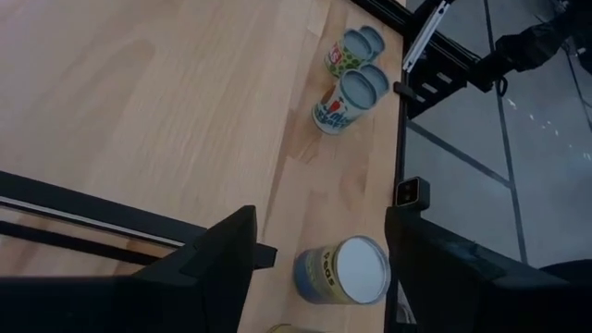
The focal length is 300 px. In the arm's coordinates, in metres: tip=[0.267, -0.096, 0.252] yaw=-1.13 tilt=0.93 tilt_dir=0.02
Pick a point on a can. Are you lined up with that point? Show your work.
Can: at (342, 271)
Spot straight below the gripper: (232, 267)
Gap right in the picture ≈ 0.127 m
Gap up in the picture ≈ 0.012 m
Picture right, in the arm's axes = (cos(yaw), sin(yaw)) = (cos(-1.13), sin(-1.13)) = (0.427, -0.904)
Picture up, in the arm's axes = (-sin(yaw), cos(yaw)) = (0.904, 0.427)
Move = gap right · picture right + gap up · picture up = 0.127 · (0.427, -0.904) + 0.012 · (0.904, 0.427) = (0.065, -0.110) m
New position = tip + move = (0.267, -0.096) + (0.065, -0.110) = (0.332, -0.206) m
Distance to move = √(0.065² + (-0.110)²) = 0.128 m
Lined up (within 0.02 m)? 0.128 ≥ 0.02, so no
